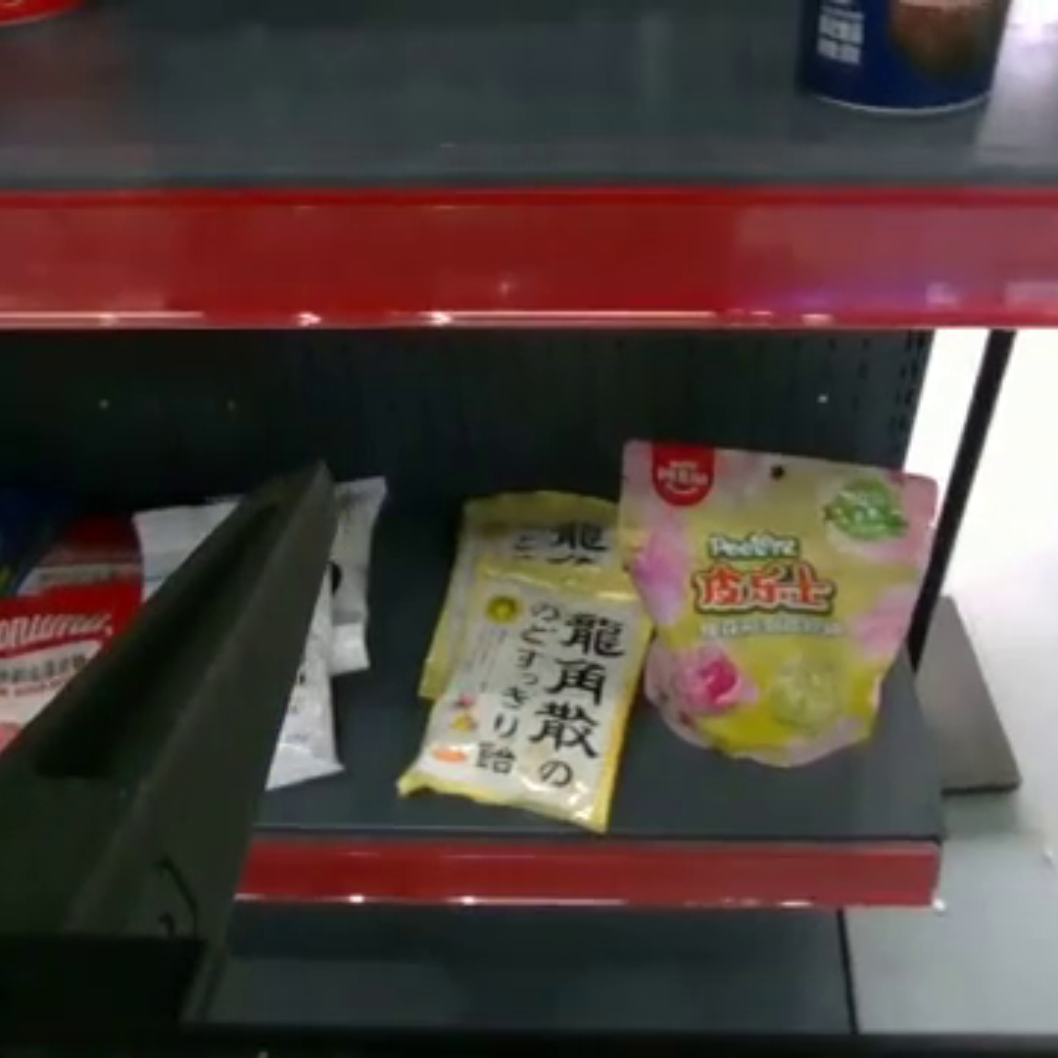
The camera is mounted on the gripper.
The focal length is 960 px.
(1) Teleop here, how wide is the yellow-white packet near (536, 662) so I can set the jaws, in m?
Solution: Maybe 0.114 m.
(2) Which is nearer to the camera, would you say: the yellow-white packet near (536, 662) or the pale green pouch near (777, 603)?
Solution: The closer one is the pale green pouch.
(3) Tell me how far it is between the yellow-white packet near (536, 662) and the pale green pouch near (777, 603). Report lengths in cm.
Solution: roughly 18.0 cm
